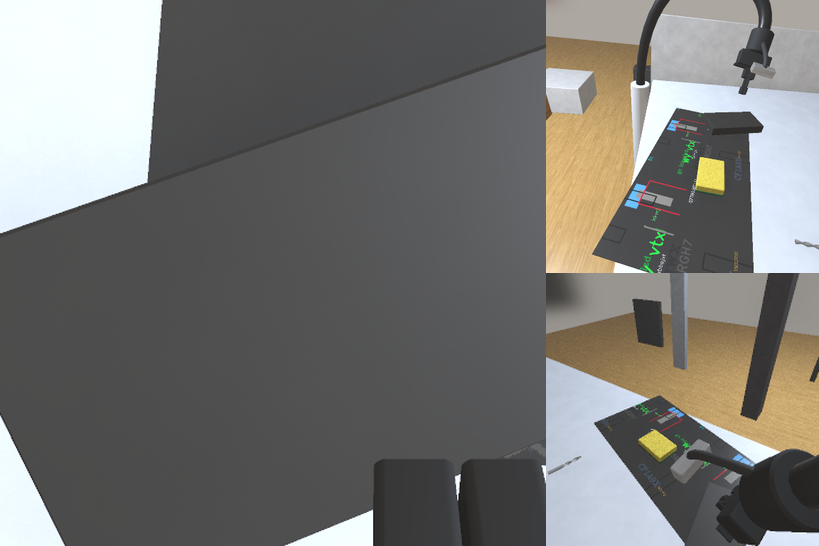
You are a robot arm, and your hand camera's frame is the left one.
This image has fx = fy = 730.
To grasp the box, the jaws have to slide left.
